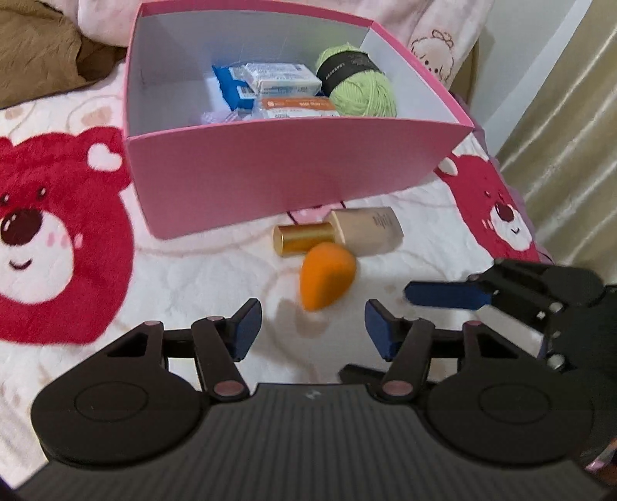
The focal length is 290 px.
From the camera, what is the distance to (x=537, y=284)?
0.429 ft

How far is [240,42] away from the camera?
0.855 ft

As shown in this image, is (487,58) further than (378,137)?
Yes

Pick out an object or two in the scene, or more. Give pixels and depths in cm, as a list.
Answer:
- orange makeup sponge (327,276): 20.0 cm
- foundation bottle (339,234): 22.5 cm
- pink box (285,170): 18.5 cm

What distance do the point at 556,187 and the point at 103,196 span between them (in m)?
0.870

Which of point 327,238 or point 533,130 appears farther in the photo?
point 533,130

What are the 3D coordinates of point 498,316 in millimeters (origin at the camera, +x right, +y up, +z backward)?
(211, -87, -268)

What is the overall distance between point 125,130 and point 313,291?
156mm

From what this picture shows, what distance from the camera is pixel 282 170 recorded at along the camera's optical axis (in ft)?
0.600

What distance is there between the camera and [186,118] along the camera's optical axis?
25.1cm

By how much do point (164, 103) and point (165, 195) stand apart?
0.170m

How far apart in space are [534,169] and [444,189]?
48.8cm

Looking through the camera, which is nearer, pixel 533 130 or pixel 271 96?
pixel 271 96

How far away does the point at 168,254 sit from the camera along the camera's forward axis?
193 millimetres

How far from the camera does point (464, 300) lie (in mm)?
157

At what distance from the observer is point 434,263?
0.898ft

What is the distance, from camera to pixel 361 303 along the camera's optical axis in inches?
8.94

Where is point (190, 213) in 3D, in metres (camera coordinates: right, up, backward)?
(-0.082, 0.017, -0.182)
